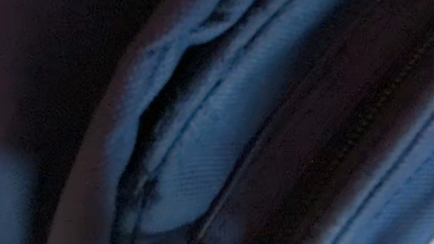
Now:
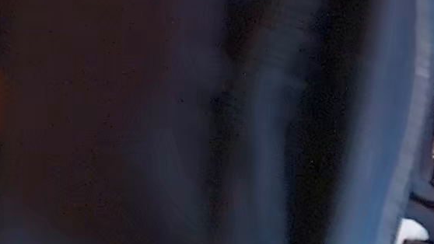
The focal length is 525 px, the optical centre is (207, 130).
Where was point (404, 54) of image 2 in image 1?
moved
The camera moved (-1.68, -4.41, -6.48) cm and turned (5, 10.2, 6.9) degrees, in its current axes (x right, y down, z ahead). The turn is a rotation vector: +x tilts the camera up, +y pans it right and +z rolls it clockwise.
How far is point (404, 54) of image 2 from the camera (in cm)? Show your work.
In image 1: it moved, so can't triangulate
Depth ~ 10.2 cm
